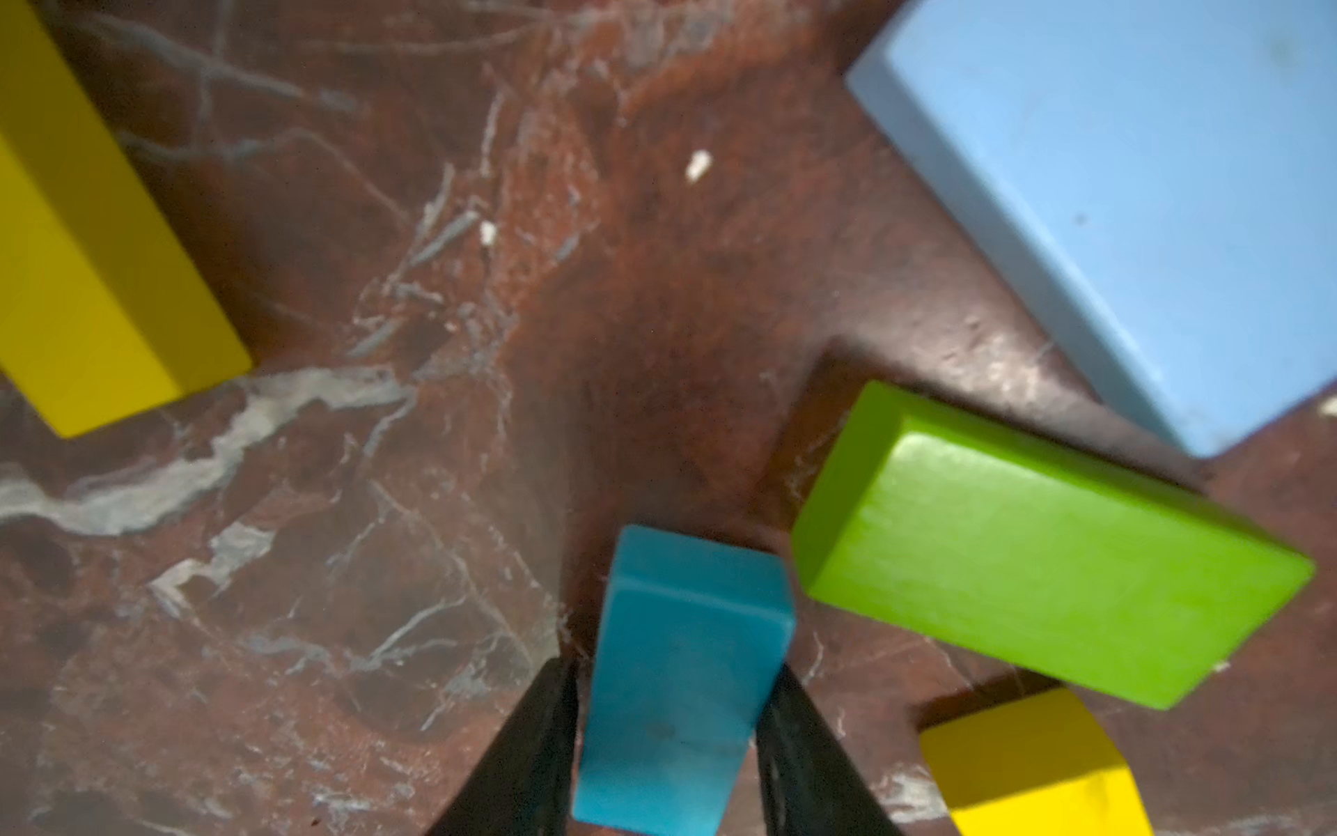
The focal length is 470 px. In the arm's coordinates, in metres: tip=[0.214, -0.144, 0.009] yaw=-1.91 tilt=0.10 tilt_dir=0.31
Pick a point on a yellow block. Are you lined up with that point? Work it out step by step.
Yellow block: at (118, 338)
Going straight down, the gripper lands at: (666, 681)
Gap right in the picture ≈ -0.073 m
Gap up in the picture ≈ 0.069 m
Picture right, in the arm's axes = (cos(yaw), sin(yaw)) = (cos(-1.91), sin(-1.91)) = (-0.333, -0.943)
Picture up, in the arm's axes = (-sin(yaw), cos(yaw)) = (0.943, -0.333)
Move = gap right · picture right + gap up · picture up = -0.073 · (-0.333, -0.943) + 0.069 · (0.943, -0.333) = (0.089, 0.046) m
Target = tip + move = (0.214, -0.144) + (0.089, 0.046) = (0.303, -0.098) m
Distance to move = √(0.089² + 0.046²) = 0.100 m
Lined up (within 0.02 m)? 0.100 ≥ 0.02, so no
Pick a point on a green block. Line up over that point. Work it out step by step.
Green block: at (968, 532)
Going straight down, the gripper lands at: (666, 681)
Gap right in the picture ≈ 0.041 m
Gap up in the picture ≈ 0.045 m
Picture right, in the arm's axes = (cos(yaw), sin(yaw)) = (cos(-1.91), sin(-1.91)) = (-0.333, -0.943)
Picture up, in the arm's axes = (-sin(yaw), cos(yaw)) = (0.943, -0.333)
Move = gap right · picture right + gap up · picture up = 0.041 · (-0.333, -0.943) + 0.045 · (0.943, -0.333) = (0.029, -0.054) m
Target = tip + move = (0.214, -0.144) + (0.029, -0.054) = (0.243, -0.198) m
Distance to move = √(0.029² + (-0.054)²) = 0.061 m
Lined up already (within 0.02 m)? 0.061 ≥ 0.02, so no
